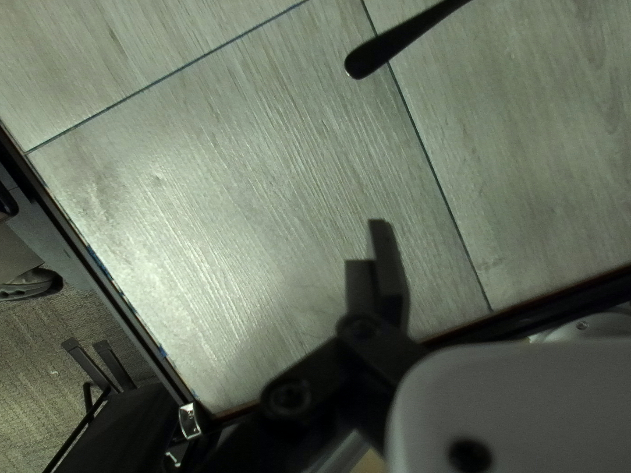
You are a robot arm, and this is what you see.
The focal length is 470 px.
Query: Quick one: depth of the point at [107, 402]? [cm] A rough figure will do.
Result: Approximately 160 cm.
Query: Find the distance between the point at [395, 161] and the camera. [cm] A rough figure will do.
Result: Approximately 38 cm.
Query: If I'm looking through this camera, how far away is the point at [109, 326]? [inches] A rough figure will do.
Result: Approximately 62 in.
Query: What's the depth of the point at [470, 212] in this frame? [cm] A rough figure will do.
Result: Approximately 39 cm.
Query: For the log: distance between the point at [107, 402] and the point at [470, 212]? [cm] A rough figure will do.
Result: Approximately 156 cm.
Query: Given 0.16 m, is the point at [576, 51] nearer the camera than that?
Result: No.
